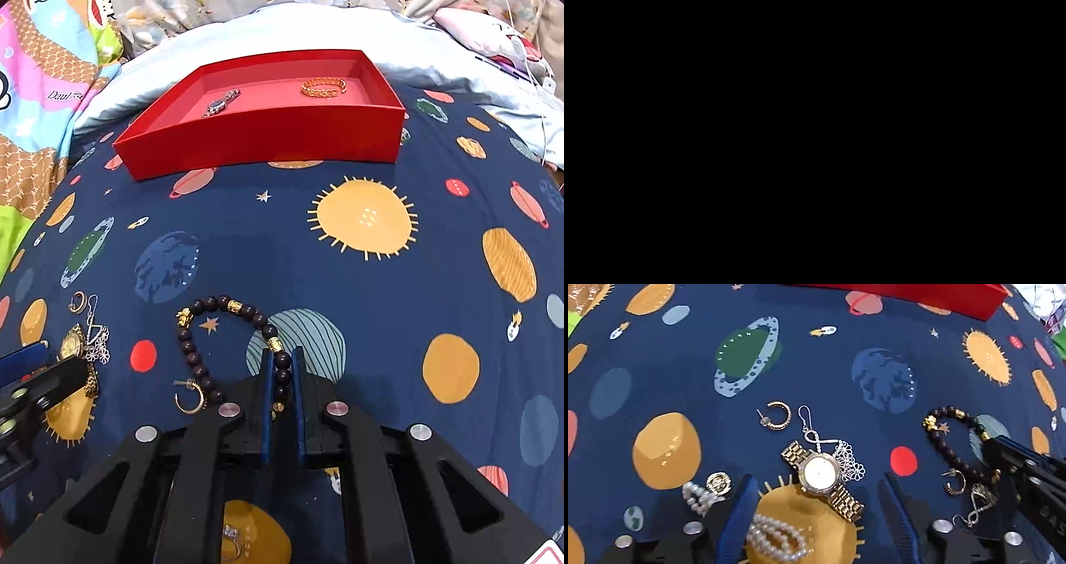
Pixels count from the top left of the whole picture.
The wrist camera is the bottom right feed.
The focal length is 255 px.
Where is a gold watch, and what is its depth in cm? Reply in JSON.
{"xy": [824, 472], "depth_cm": 12.9}
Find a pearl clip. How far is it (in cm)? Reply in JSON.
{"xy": [778, 541], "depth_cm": 11.7}
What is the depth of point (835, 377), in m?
0.172
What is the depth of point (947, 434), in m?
0.166
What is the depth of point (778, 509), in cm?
12.8
